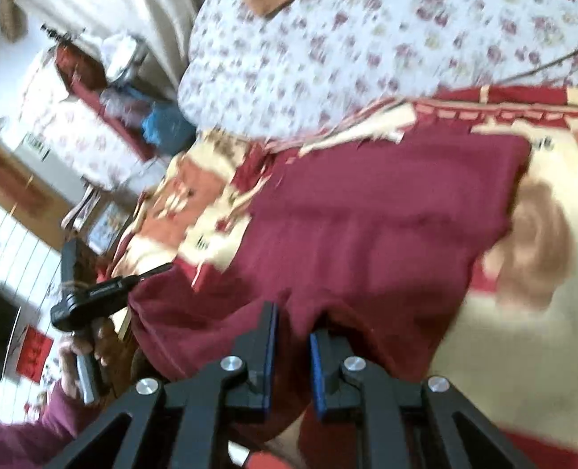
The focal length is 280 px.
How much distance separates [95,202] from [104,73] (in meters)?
0.777

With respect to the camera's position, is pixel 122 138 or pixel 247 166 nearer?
pixel 247 166

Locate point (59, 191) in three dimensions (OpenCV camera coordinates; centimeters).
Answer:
(-173.7, -33.8, 152.3)

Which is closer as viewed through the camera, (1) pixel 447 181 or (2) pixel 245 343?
(2) pixel 245 343

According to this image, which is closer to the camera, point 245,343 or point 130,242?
point 245,343

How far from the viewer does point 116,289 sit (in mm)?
284

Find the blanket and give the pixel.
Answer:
(544, 358)

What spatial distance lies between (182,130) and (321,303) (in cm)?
123.6

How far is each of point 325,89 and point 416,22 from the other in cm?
23.9

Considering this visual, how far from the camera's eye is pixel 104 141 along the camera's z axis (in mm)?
1302

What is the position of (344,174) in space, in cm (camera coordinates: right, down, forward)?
(7.4, -8.2, 36.0)

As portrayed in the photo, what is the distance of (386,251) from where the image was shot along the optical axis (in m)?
0.246

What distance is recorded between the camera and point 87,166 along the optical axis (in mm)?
1391

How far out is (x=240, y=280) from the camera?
376mm

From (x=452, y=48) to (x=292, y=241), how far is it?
15.49 inches

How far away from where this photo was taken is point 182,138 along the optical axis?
1.137 metres

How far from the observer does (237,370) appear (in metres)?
0.073

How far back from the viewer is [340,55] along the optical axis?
0.437 meters
